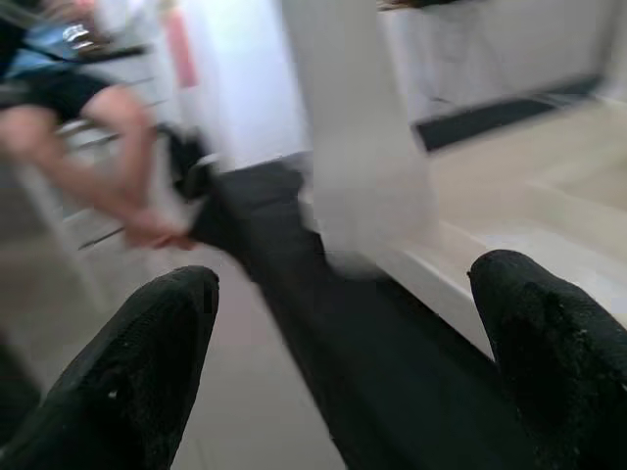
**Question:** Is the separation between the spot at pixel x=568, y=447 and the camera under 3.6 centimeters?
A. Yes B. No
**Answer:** B.

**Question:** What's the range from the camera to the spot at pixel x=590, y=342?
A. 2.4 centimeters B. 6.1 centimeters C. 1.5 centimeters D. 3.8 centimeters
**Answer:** B.

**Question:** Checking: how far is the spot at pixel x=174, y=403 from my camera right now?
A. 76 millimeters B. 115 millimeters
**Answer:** A.

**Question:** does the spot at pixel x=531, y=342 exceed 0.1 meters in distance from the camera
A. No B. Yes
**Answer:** A.

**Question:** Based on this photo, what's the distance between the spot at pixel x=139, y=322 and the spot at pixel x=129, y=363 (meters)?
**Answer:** 0.008 meters

